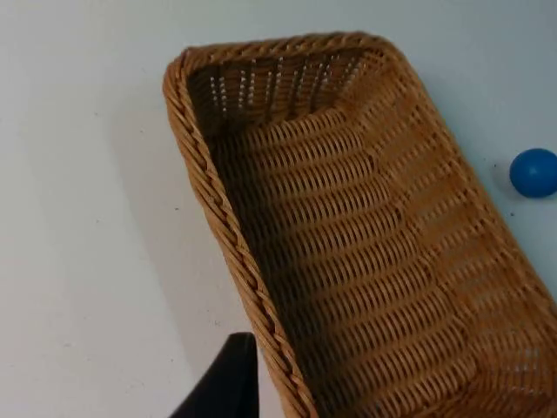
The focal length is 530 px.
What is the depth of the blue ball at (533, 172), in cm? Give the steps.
Actual span ≈ 4.1 cm
Endpoints: (533, 149), (533, 197)
Span in the image = 197 − 149 = 48 px
Depth = focal length × actual span / span in the image = 530 × 4.1 / 48 = 45.3 cm
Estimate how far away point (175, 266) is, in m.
0.346
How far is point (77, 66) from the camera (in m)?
0.397
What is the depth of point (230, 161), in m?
0.389
